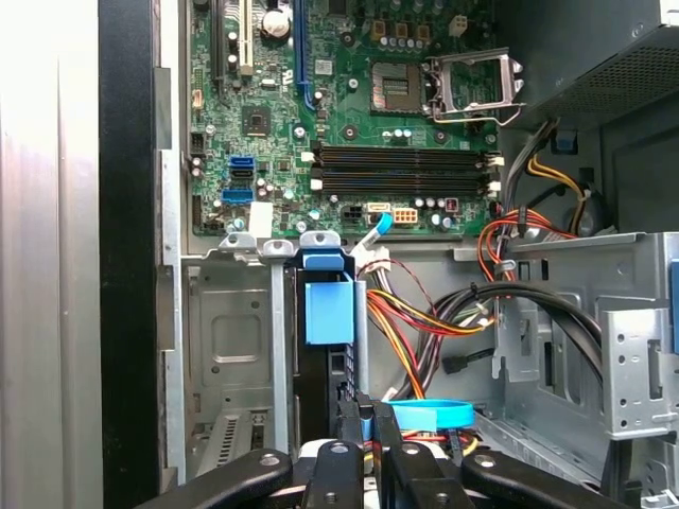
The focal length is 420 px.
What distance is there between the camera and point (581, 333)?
242 mm

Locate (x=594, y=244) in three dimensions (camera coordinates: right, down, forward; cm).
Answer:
(14.6, -0.9, 23.8)

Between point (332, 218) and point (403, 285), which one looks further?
point (403, 285)

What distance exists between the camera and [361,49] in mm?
328

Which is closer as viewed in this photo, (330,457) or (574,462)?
(330,457)

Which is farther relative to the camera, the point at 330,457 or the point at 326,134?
the point at 326,134

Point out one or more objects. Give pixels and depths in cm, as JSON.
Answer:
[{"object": "blue plastic bracket", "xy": [328, 309], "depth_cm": 17.7}, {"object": "dark narrow slab", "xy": [319, 372], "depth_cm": 18.0}]

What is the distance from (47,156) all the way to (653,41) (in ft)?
1.301

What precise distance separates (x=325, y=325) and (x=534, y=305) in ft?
0.628

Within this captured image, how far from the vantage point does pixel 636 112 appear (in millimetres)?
334

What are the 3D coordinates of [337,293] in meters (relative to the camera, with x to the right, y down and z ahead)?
(-0.001, 0.014, 0.178)

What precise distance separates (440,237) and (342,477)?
26.9cm

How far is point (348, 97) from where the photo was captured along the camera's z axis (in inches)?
12.81

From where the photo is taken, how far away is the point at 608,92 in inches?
11.39

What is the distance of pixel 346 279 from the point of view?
0.601ft

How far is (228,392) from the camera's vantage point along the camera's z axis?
1.040 ft

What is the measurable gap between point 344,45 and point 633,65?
19.6cm

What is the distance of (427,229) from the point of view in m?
0.333
